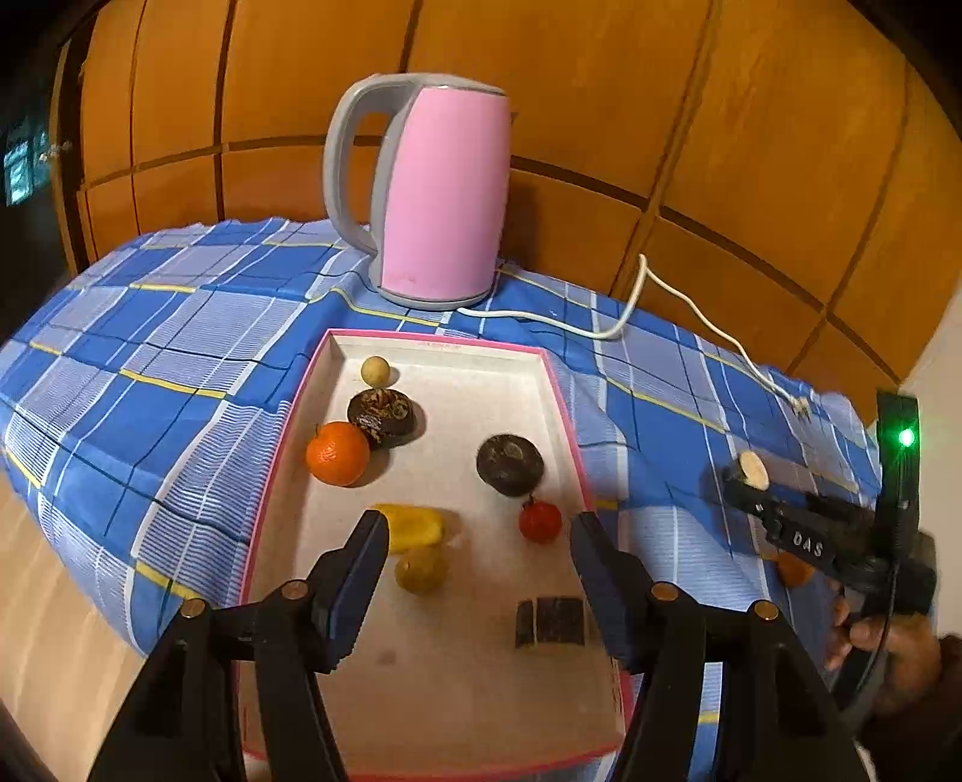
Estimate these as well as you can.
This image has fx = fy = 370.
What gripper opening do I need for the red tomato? approximately 1.0 in
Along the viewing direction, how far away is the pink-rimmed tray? approximately 5.8 in
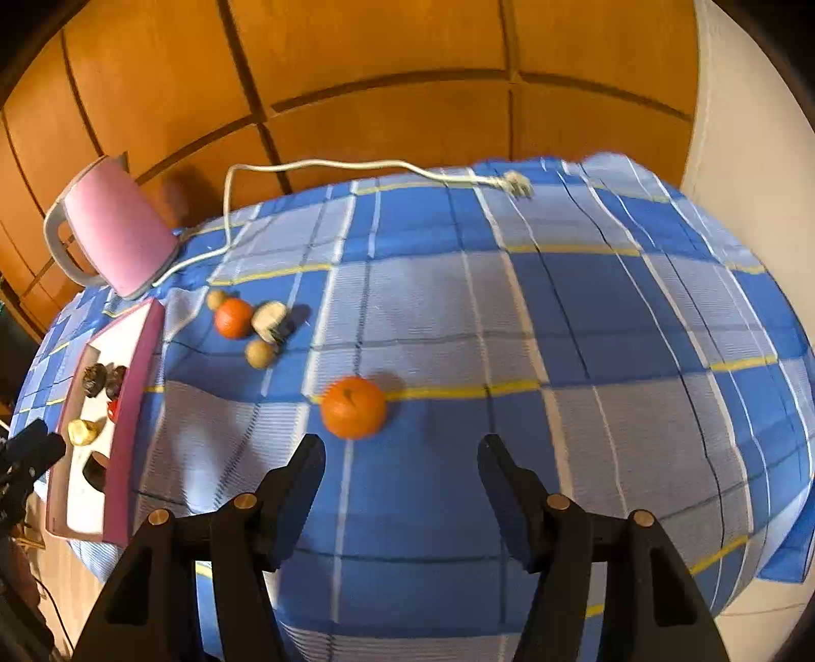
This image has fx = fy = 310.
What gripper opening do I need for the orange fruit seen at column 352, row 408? approximately 1.6 in
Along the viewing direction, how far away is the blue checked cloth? approximately 8.8 in
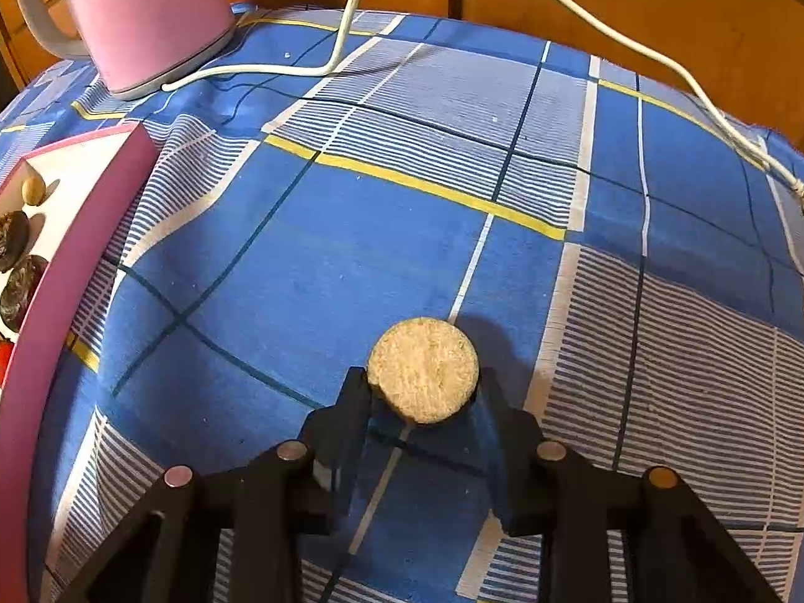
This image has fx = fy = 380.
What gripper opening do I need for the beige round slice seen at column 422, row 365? approximately 1.3 in
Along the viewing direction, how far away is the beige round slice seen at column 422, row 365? approximately 4.4 in
